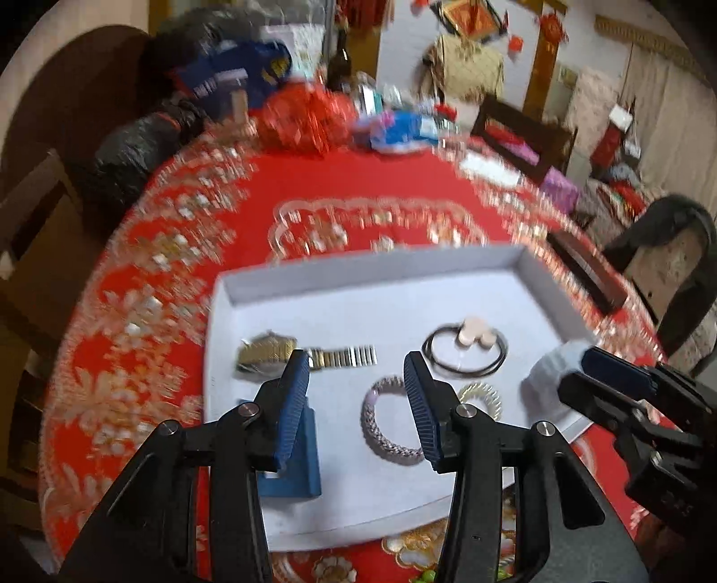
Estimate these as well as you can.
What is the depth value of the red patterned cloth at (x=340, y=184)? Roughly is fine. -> 40 cm
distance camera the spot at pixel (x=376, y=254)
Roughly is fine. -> 25 cm
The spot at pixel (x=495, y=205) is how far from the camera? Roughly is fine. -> 41 cm
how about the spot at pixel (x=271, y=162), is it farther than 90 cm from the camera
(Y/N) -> N
